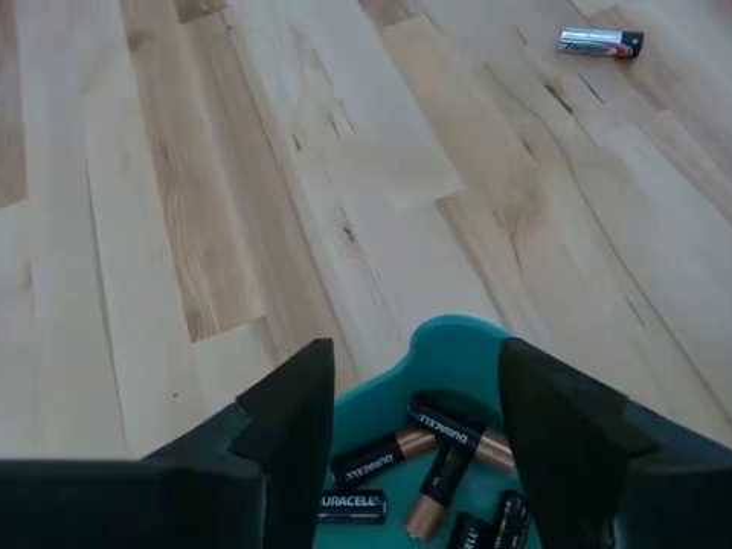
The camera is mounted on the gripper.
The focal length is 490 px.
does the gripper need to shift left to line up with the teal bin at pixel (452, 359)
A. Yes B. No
B. No

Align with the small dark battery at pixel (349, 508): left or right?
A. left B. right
A. left

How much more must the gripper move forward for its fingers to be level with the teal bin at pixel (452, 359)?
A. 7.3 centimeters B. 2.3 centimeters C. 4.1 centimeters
A. 7.3 centimeters

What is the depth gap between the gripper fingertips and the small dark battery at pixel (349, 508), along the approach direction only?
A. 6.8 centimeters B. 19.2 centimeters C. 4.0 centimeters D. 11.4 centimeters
A. 6.8 centimeters

